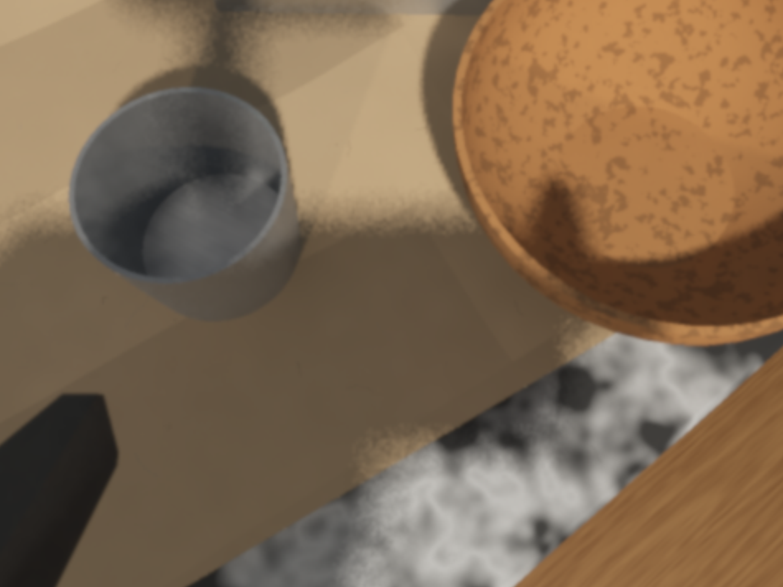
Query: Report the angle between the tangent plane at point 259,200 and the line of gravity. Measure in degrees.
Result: 90°
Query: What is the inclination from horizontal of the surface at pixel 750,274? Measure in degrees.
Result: 38°
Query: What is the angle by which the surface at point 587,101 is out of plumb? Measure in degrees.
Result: 61°
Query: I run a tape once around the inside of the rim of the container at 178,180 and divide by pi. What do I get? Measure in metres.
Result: 0.048 metres
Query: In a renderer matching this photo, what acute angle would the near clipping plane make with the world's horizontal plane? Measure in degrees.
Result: 18°
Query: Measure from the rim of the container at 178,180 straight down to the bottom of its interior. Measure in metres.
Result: 0.038 metres
